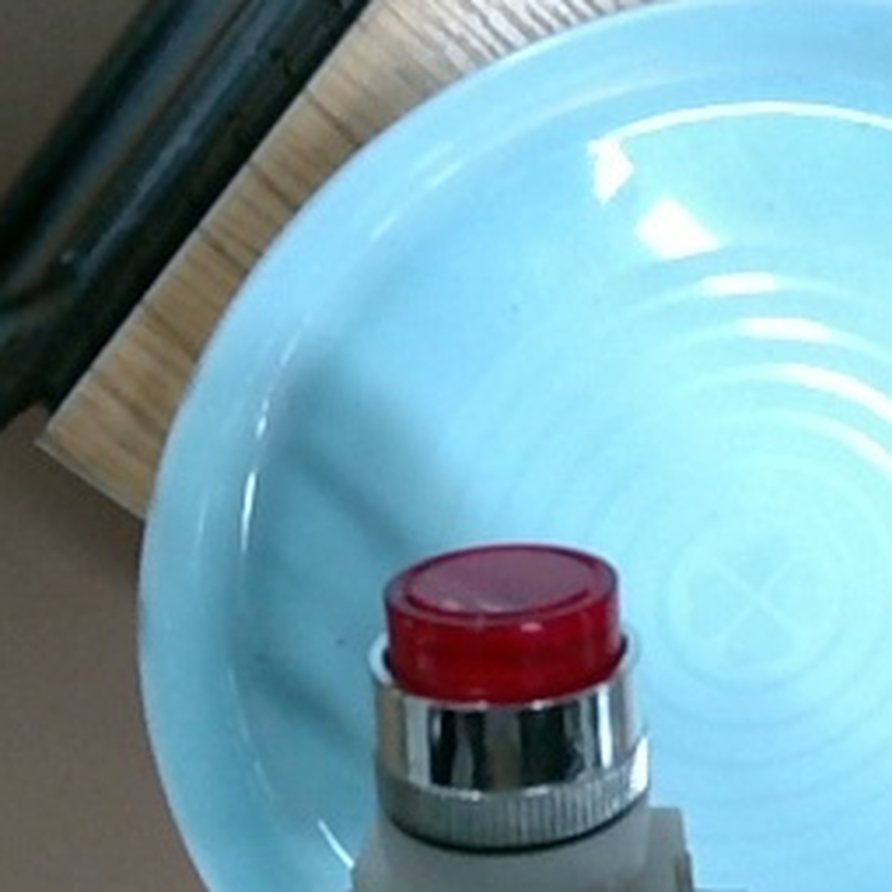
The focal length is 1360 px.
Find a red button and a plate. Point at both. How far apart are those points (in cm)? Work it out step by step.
Red button: pixel (501, 620), depth: about 12.5 cm
Plate: pixel (827, 306), depth: about 20.8 cm
Difference across the image: about 5.8 cm
Depth difference = 20.8 - 12.5 = 8.3 cm
Straight-line distance = sqrt(difference across the image^2 + depth difference^2) = sqrt(5.8^2 + 8.3^2) = 10.1 cm
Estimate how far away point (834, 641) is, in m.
0.22
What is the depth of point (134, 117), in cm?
11.2
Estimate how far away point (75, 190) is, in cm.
11.3
